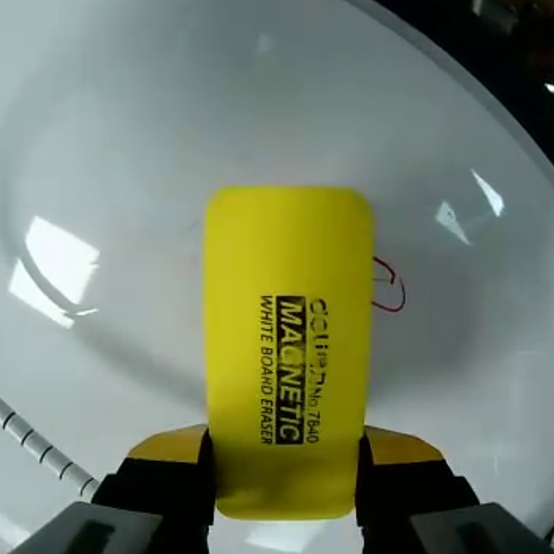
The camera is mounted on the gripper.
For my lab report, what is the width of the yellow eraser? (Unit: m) Around 0.043 m, I'd say.
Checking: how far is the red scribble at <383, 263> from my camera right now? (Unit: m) Approximately 0.165 m.
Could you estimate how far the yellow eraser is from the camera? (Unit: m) 0.085 m, roughly.
